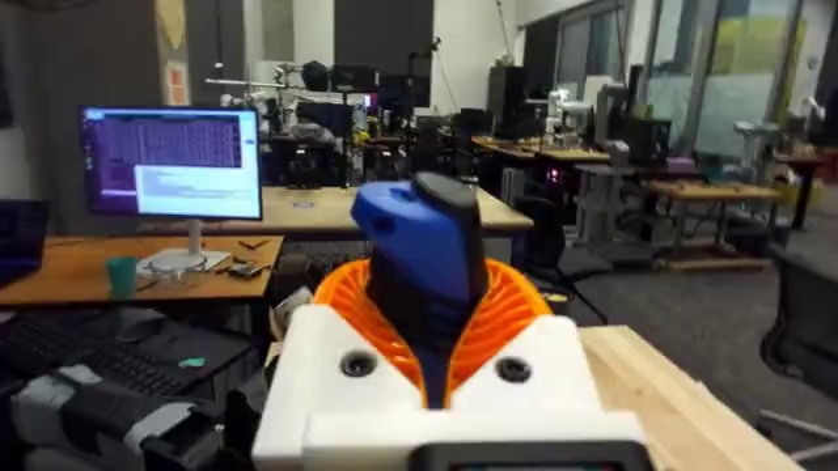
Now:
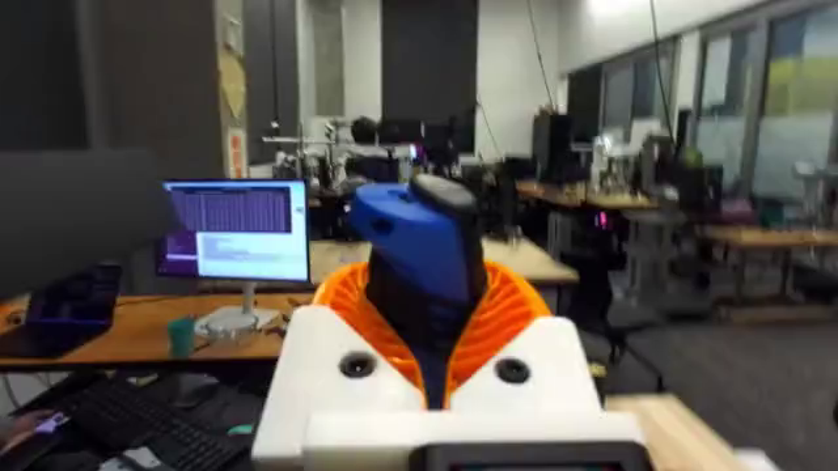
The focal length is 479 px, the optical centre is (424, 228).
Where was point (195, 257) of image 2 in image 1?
[134, 192]
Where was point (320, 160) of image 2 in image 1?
[268, 103]
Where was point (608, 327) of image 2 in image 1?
[561, 275]
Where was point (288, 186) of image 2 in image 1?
[237, 115]
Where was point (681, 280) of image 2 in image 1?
[626, 231]
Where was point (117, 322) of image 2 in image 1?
[47, 262]
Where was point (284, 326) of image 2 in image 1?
[235, 266]
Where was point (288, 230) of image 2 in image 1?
[238, 164]
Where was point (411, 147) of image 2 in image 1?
[365, 96]
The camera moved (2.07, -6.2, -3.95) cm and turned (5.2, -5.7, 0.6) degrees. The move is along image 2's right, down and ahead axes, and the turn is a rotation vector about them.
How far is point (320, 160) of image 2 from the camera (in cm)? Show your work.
Same point in image 1: (268, 103)
Lens distortion: small
With the camera's turn undone = (268, 103) rotated by (-5.2, 5.7, -0.6) degrees = (321, 152)
Parallax in y = 152 - 160 = -8 px, too small to triangulate
Depth ~ 480.3 cm
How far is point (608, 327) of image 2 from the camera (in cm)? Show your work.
Same point in image 1: (561, 275)
Lens distortion: small
With the camera's turn undone = (561, 275) rotated by (-5.2, 5.7, -0.6) degrees = (617, 320)
Parallax in x = 617 - 608 = 9 px, too small to triangulate
Depth ~ 251.2 cm
